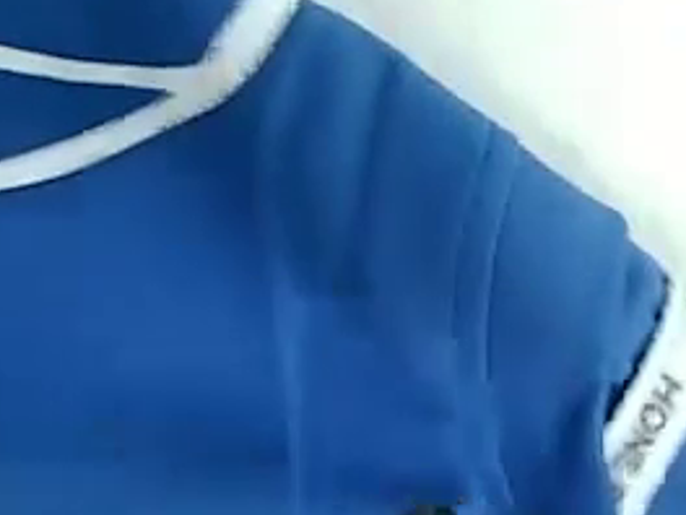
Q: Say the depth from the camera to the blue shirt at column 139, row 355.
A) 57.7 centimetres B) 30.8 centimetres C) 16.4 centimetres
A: C) 16.4 centimetres
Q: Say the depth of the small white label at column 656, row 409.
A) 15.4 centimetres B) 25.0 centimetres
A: A) 15.4 centimetres
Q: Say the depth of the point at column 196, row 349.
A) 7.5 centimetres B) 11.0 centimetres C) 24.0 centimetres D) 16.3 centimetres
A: D) 16.3 centimetres
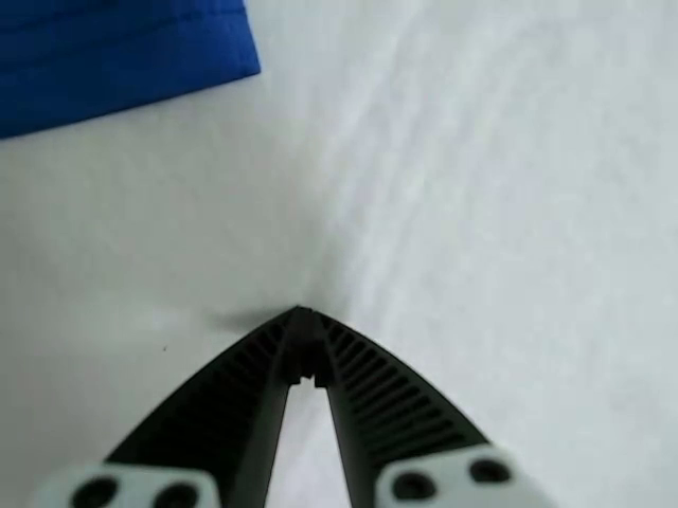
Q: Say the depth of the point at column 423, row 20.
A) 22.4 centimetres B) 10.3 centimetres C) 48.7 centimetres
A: B) 10.3 centimetres
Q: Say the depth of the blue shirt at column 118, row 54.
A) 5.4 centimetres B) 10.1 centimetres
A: B) 10.1 centimetres
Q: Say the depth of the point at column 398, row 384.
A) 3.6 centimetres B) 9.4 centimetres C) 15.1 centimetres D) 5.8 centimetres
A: B) 9.4 centimetres
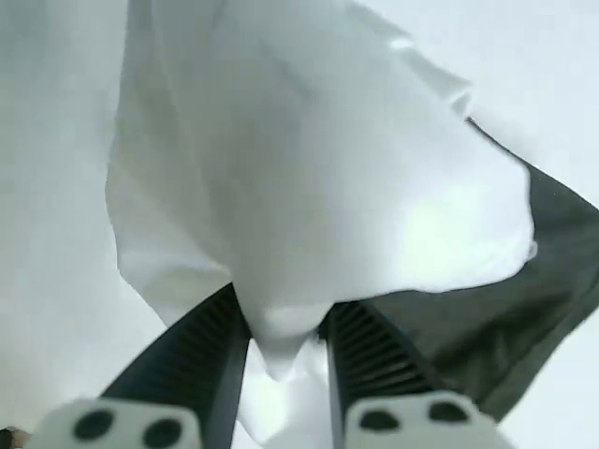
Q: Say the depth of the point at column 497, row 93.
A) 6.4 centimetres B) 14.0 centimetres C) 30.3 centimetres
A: C) 30.3 centimetres
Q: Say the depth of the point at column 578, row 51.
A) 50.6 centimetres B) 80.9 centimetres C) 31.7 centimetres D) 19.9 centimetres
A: C) 31.7 centimetres
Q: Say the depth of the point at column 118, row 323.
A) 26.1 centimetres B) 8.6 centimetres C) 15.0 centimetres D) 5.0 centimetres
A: A) 26.1 centimetres
